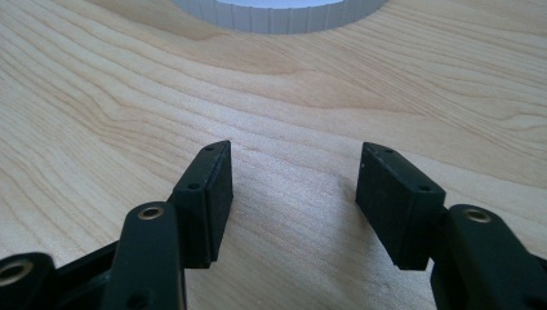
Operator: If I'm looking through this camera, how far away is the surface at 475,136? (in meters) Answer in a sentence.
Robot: In this image, the depth of the surface at 475,136 is roughly 0.123 meters.
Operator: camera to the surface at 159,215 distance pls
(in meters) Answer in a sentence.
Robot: The range from the camera to the surface at 159,215 is 0.065 meters.
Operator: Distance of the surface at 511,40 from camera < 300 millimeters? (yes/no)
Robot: Yes
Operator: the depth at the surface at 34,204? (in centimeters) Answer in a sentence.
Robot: In camera coordinates, the surface at 34,204 has a depth of 10.6 centimeters.
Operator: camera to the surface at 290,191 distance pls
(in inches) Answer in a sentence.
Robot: Seen from the camera, the surface at 290,191 lies at a depth of 4.3 inches.
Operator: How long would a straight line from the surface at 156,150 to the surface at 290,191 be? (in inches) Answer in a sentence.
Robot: In the real scene, the surface at 156,150 and the surface at 290,191 are separated by 2.3 inches, point to point.
